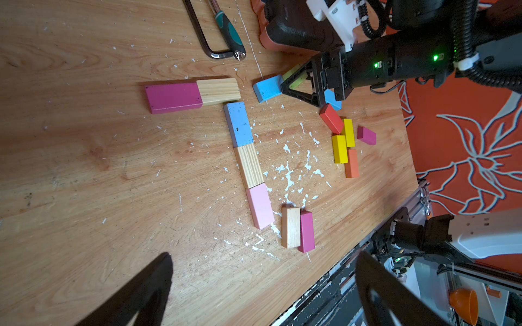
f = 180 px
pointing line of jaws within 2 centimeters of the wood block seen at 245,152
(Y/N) N
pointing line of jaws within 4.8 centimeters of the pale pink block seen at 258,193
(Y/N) N
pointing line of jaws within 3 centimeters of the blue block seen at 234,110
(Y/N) N
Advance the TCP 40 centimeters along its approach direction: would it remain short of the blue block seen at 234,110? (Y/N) N
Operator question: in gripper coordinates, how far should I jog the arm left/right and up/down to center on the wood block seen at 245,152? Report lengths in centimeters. The alignment correction needed for the wood block seen at 245,152 in gripper coordinates is 2.7 centimeters to the left and 2.7 centimeters down.
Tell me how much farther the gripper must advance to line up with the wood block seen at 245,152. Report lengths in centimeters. 18.3 centimeters more.
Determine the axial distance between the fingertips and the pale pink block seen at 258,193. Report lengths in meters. Roughly 0.161 meters ahead of the tips.
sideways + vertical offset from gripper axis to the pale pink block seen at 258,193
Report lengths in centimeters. Move 0.8 centimeters to the left and 8.1 centimeters down.
